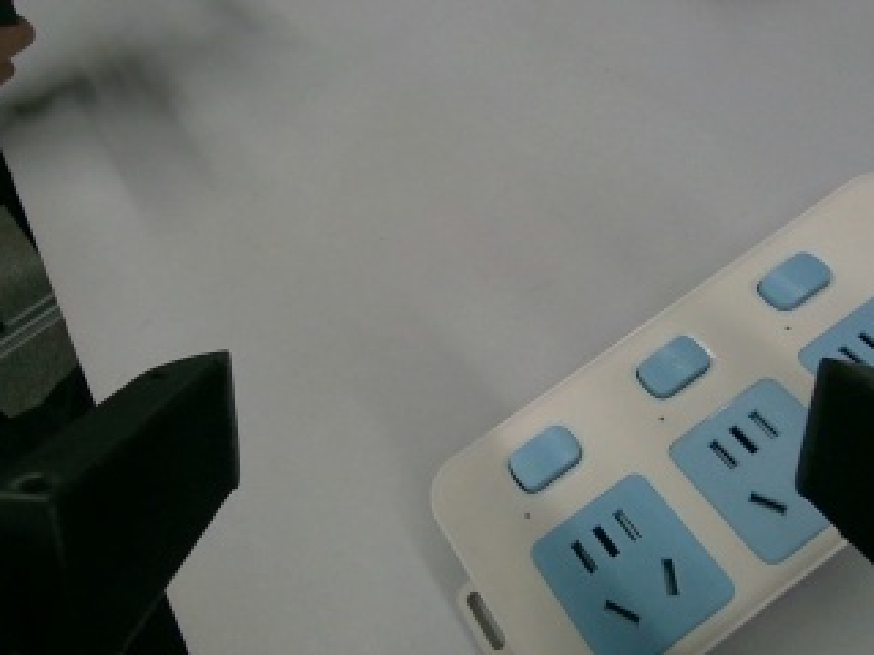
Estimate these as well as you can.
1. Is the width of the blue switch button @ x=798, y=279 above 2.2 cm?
No
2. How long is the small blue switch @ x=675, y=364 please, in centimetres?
1.8 cm
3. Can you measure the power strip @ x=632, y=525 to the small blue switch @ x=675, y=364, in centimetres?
4.3 cm
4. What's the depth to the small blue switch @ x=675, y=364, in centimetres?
15.6 cm
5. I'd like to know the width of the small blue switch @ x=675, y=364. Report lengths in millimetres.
12 mm
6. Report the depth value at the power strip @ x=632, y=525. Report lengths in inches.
5.5 in
